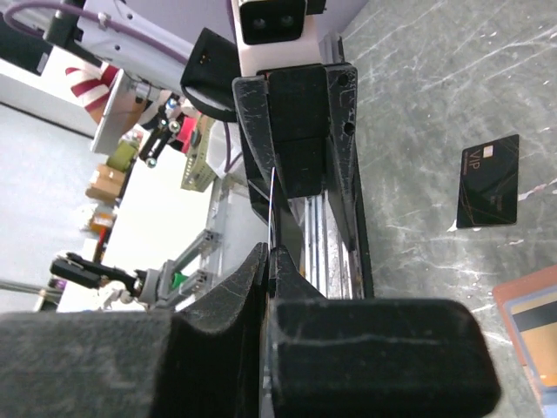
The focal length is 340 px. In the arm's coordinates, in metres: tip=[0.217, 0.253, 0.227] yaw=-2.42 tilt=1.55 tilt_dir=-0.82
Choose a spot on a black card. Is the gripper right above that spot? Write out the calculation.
Black card: at (488, 193)
Going straight down, the gripper lands at: (521, 330)
Gap right in the image ≈ 0.015 m (measured parallel to the ground, though from here the point appears left of the landing spot)
Gap up in the image ≈ 0.120 m
Image right, in the arm's axes = (cos(yaw), sin(yaw)) = (cos(-2.42), sin(-2.42)) = (-0.751, -0.661)
Image up, in the arm's axes = (-sin(yaw), cos(yaw)) = (0.661, -0.751)
Move = gap right × image right + gap up × image up = 0.015 × (-0.751, -0.661) + 0.120 × (0.661, -0.751) = (0.068, -0.100) m
Goal = tip + move = (0.217, 0.253) + (0.068, -0.100) = (0.285, 0.153) m
Distance to move = √(0.068² + (-0.100)²) = 0.121 m
Lined up (within 0.02 m)? 0.121 ≥ 0.02, so no
